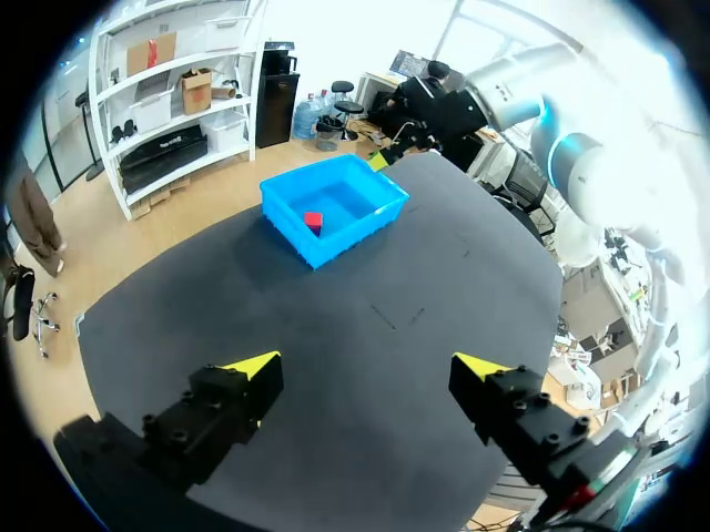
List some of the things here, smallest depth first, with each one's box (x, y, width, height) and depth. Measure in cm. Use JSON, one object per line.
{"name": "red cube", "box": [304, 212, 19, 24], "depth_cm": 37.3}
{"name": "blue plastic bin", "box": [261, 154, 148, 115], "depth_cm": 47.7}
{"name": "white plastic box", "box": [200, 111, 46, 41], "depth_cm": 118.3}
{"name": "black cabinet", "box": [255, 73, 45, 74], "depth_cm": 134.2}
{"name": "black office chair", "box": [490, 151, 65, 88], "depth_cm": 154.9}
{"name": "water bottle", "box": [293, 93, 27, 47], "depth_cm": 170.6}
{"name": "black stool", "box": [332, 81, 32, 60], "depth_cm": 177.3}
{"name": "water bottle", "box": [318, 89, 16, 26], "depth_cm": 181.8}

